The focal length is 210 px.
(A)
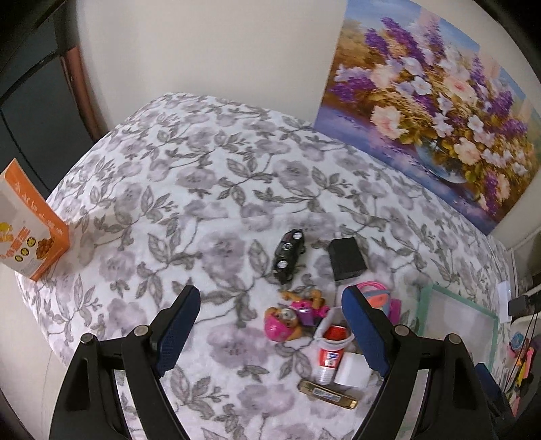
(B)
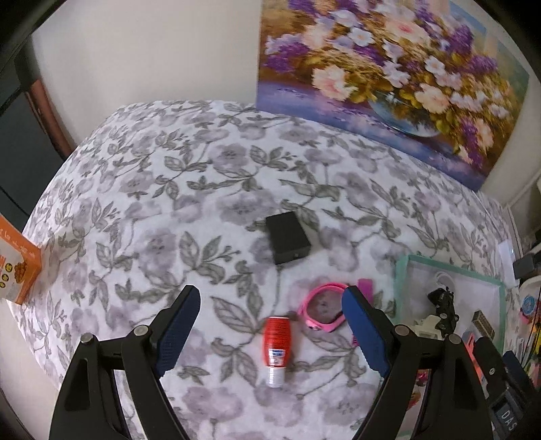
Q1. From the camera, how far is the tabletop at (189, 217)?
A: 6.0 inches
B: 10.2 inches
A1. B

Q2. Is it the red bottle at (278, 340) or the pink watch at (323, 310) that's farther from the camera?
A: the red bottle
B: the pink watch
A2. B

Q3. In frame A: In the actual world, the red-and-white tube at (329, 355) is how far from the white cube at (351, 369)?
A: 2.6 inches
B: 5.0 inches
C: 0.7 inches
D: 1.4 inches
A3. D

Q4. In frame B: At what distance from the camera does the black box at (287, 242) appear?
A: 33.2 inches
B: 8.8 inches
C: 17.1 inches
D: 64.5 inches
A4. B

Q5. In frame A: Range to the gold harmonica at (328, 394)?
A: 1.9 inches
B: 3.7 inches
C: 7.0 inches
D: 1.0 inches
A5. C

